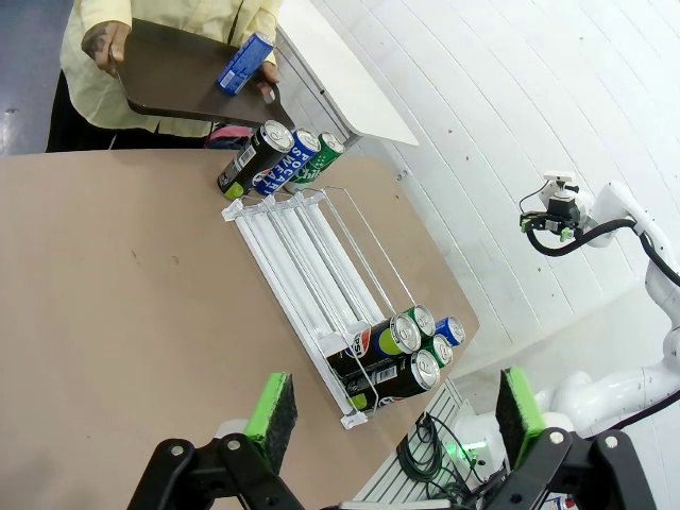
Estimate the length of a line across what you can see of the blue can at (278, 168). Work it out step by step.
Real span ≈ 13.3 cm
Edge pixels: (257, 190), (314, 134)
Apparent span = sqrt((314 - 257)^2 + (190 - 134)^2) = 80 px
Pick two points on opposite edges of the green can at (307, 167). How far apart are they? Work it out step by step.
Real span ≈ 13.5 cm
Edge pixels: (286, 189), (337, 138)
Apparent span = sqrt((337 - 286)^2 + (189 - 138)^2) = 72 px
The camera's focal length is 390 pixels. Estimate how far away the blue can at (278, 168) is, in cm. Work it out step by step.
Distance = focal length * real span / apparent span = 390 * 13.3 / 80 = 64.8 cm
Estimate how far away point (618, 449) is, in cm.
7.3
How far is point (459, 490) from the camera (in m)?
0.842
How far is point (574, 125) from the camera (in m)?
1.541
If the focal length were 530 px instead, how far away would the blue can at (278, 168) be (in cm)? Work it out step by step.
Distance = focal length * real span / apparent span = 530 * 13.3 / 80 = 88.1 cm
